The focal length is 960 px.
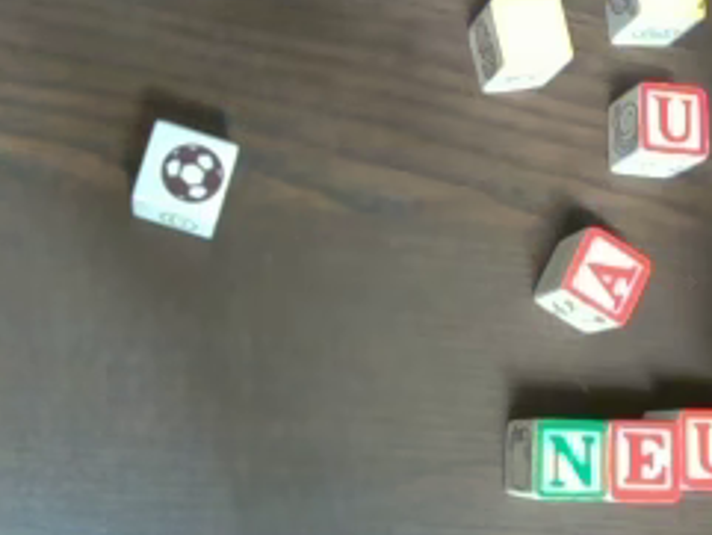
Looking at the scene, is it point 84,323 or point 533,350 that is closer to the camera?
point 84,323

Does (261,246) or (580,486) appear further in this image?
(261,246)

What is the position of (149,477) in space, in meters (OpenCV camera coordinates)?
(-0.075, 0.077, 0.350)

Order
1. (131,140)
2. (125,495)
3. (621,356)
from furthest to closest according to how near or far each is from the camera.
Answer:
1. (621,356)
2. (131,140)
3. (125,495)

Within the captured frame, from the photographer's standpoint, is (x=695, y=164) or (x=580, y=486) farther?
(x=695, y=164)

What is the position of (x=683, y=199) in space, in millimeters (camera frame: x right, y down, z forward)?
(144, -30, 416)

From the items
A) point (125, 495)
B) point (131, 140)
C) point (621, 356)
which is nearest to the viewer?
point (125, 495)

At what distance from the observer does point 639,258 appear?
14.67 inches

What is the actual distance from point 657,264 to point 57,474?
25.5 cm

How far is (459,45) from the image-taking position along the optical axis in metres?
0.41

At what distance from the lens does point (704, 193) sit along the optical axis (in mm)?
418

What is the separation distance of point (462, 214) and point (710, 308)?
11.8cm

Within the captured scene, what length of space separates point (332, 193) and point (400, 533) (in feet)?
0.44

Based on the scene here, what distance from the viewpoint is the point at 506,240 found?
0.40 m

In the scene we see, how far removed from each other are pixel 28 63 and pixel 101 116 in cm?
3.3

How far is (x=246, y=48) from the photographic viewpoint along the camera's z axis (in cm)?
38.8

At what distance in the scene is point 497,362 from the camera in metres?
0.39

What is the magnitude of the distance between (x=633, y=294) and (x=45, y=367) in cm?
22.2

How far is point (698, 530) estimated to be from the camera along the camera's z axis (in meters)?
0.39

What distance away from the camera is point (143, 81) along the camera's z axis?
14.84 inches

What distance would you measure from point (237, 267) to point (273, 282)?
0.01 m

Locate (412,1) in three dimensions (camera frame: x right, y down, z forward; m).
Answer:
(0.024, -0.111, 0.406)

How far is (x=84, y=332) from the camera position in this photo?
1.165ft
